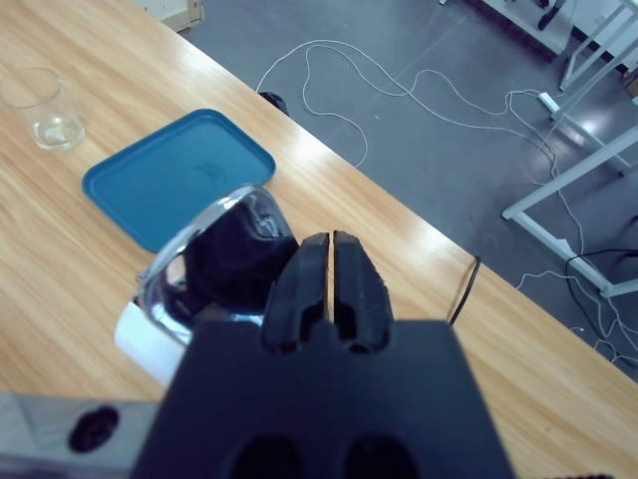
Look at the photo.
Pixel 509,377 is 0 mm above the table.
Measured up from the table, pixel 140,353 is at 199 mm.
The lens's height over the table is 402 mm.
